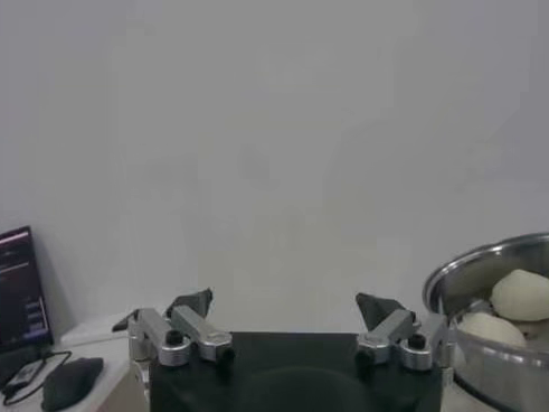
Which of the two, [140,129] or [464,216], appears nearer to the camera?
[464,216]

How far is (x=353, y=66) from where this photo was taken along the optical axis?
0.653 metres

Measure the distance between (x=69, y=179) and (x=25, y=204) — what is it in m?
0.124

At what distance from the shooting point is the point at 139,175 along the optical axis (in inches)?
29.07

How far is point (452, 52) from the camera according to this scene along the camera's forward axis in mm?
627

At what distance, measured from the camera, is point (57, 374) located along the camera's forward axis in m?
0.510

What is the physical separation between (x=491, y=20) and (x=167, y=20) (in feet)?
1.866

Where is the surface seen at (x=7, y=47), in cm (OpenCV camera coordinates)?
(-54.3, -32.1, 73.5)

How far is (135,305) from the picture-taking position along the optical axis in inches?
30.72

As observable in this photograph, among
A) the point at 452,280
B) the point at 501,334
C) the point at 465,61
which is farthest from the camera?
the point at 465,61

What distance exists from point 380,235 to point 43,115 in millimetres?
719

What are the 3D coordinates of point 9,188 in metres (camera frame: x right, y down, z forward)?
(-0.572, -0.037, 0.781)

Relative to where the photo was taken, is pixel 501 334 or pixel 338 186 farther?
pixel 338 186

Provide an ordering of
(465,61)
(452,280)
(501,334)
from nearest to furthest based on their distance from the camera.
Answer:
(501,334) < (452,280) < (465,61)

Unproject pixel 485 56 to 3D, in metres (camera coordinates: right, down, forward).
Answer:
(0.357, -0.252, 0.620)

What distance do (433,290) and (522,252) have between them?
0.498 feet

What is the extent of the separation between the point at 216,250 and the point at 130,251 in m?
0.187

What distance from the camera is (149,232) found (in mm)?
753

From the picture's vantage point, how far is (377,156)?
2.200 feet

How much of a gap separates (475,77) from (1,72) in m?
0.915

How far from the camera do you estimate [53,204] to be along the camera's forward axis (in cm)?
77.3

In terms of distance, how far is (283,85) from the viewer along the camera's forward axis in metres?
0.675

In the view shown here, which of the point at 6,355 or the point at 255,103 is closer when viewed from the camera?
the point at 255,103
